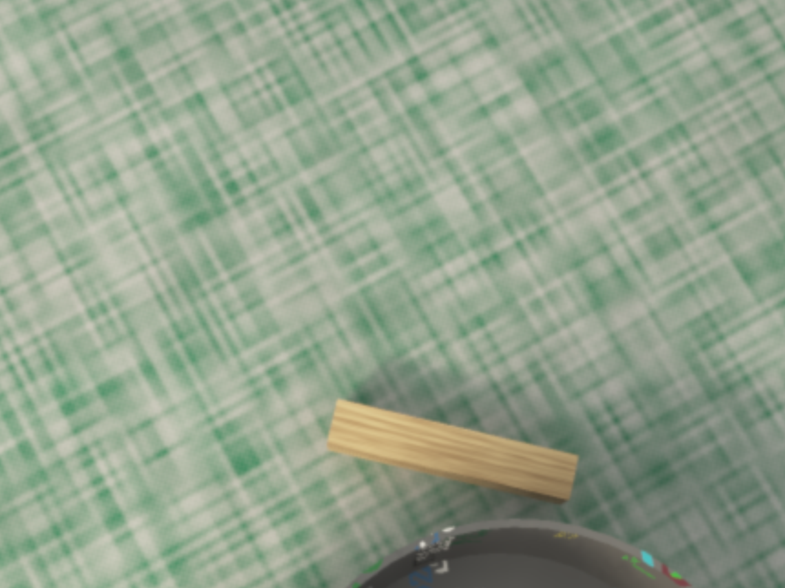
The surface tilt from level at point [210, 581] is 0°.
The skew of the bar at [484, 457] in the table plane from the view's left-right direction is 13°.
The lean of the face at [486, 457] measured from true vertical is 90°.
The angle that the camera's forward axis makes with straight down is 13°.
